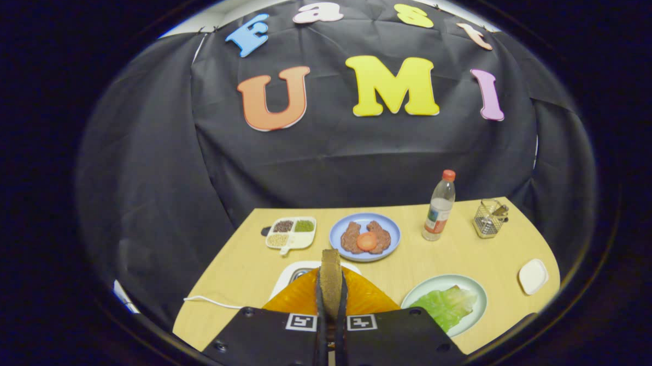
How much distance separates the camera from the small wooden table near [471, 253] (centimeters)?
32.7

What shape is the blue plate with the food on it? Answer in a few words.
Round or oval

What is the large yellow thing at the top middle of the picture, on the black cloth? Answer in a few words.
A letter M

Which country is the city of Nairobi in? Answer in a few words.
Kenya

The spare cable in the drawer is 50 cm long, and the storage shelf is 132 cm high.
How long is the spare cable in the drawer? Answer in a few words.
50 cm

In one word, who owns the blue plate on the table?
Unknown

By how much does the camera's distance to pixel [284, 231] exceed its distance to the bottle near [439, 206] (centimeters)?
17.6

